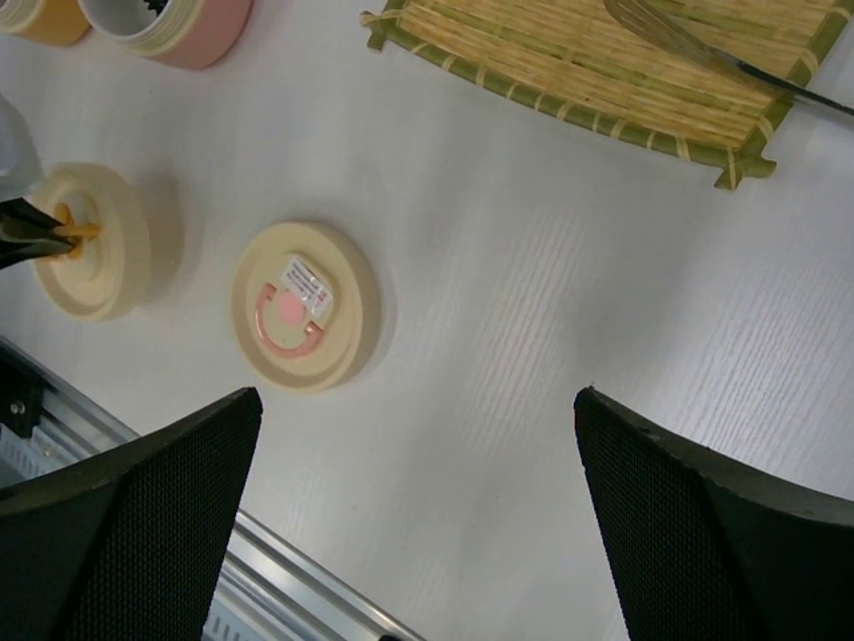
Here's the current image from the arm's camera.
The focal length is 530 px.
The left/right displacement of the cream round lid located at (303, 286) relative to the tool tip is 7.6 cm to the left.
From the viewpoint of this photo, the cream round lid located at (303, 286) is 33.9 cm away.
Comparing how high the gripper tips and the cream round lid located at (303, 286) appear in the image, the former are lower.
